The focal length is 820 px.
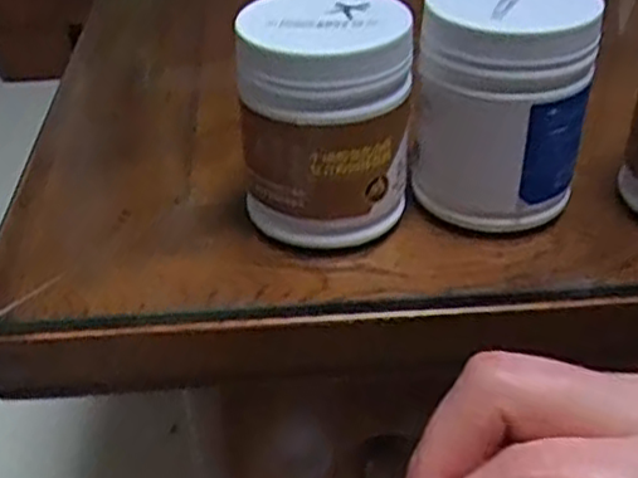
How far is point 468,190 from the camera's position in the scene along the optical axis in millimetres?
438

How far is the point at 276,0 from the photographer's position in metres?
0.413

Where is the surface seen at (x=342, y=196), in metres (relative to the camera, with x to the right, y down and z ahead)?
(0.012, -0.021, 0.415)

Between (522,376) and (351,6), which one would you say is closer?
(522,376)

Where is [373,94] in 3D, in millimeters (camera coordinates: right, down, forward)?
(26, -68, 390)

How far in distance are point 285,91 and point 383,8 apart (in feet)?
0.215

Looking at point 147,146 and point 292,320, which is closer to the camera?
point 292,320

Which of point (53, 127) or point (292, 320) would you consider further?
point (53, 127)

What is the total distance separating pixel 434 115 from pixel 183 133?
0.195m

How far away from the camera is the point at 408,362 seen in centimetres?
43.0

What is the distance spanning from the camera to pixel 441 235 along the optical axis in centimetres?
45.0

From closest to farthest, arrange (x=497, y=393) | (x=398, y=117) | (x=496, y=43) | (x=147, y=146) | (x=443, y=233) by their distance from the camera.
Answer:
(x=497, y=393) < (x=496, y=43) < (x=398, y=117) < (x=443, y=233) < (x=147, y=146)

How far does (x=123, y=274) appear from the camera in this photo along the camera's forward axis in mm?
429

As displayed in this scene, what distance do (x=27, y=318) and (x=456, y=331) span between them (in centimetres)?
21.4

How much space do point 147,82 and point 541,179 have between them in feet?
1.000

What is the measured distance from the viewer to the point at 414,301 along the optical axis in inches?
16.01

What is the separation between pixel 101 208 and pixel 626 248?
0.958 ft

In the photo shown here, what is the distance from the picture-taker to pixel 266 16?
40.1 cm

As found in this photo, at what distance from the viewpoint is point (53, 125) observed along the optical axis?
54.9 cm

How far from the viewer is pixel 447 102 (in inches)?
16.11

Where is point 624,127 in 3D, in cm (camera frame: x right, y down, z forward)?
(18.6, -6.8, 50.4)

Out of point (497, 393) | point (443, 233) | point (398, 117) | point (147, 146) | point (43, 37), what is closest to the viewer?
point (497, 393)

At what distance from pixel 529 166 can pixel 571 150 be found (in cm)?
2.4
